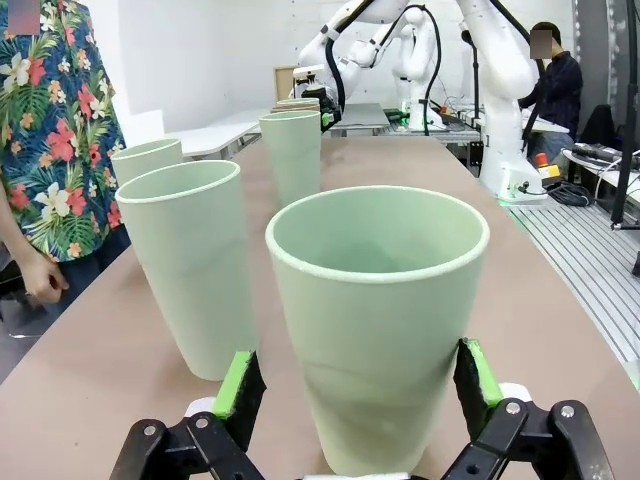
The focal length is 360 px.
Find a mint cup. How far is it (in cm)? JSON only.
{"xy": [378, 264], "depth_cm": 19.0}
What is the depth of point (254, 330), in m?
0.287
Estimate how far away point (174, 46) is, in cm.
222.1
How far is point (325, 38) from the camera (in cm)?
88.9
